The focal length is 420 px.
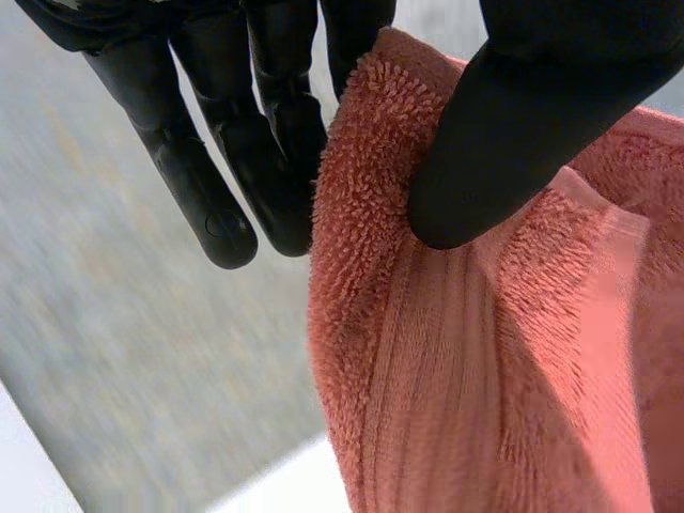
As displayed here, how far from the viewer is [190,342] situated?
645mm

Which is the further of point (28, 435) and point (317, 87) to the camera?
point (317, 87)

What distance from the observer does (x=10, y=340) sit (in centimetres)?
57.7

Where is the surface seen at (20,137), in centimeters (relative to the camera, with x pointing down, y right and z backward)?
(-17.2, -45.1, -58.2)

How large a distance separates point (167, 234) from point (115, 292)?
0.367ft

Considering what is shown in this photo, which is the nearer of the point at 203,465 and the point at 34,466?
the point at 34,466

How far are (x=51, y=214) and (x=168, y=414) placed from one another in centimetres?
33.8

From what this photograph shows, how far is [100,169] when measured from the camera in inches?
24.05

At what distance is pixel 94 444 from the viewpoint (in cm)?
60.6

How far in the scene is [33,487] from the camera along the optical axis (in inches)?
20.72

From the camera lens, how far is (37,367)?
587 mm

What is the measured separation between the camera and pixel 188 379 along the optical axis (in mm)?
644

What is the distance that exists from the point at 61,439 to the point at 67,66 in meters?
0.536

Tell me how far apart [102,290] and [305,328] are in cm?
31.0

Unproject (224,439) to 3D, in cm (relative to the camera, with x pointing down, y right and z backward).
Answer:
(28.4, -18.6, -65.8)

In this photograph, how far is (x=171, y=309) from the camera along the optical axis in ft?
2.091
